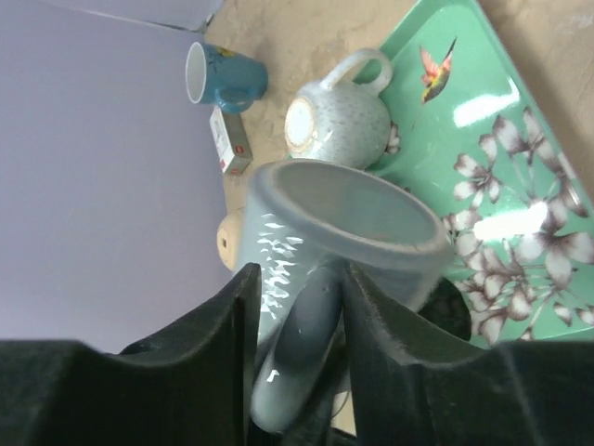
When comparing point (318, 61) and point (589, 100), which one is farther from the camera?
point (318, 61)

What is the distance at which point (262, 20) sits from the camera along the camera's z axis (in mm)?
619

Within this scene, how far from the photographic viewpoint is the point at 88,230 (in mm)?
674

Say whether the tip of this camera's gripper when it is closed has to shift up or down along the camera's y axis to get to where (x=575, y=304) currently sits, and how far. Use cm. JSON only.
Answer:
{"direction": "down", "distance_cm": 3.9}

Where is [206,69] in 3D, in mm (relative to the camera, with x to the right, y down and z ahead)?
(-121, -206, 545)

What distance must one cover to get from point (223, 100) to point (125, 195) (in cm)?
27.9

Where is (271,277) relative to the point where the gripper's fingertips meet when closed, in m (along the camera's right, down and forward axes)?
(-0.012, 0.004, 0.013)

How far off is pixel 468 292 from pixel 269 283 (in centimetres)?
24.7

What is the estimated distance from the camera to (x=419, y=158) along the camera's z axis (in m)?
0.379

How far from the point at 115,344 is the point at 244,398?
643mm

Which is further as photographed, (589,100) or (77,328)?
(77,328)

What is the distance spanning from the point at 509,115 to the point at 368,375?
0.287 meters

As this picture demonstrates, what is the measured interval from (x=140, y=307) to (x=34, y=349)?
2.352ft

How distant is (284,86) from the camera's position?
0.577 metres

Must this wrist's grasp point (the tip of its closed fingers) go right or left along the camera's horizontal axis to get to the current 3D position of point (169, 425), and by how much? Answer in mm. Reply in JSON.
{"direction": "left", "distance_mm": 20}

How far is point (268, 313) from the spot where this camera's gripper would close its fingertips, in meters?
0.023

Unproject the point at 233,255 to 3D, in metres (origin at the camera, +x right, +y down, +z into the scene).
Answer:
(-0.085, 0.045, 0.545)

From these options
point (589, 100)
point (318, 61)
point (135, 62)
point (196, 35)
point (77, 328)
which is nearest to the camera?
point (589, 100)

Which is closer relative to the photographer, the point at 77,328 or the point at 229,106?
the point at 229,106

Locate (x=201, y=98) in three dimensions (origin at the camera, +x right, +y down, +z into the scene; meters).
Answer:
(-0.132, -0.173, 0.563)

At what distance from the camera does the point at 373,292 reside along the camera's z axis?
110 mm

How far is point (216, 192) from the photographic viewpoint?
80.3 centimetres

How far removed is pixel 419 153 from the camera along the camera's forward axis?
0.379 metres

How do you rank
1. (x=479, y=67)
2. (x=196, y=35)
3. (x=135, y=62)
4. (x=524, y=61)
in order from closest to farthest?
(x=524, y=61) < (x=479, y=67) < (x=135, y=62) < (x=196, y=35)

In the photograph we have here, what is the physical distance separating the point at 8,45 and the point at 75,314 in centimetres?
45.0

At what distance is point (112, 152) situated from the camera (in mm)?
716

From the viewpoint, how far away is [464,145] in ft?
1.113
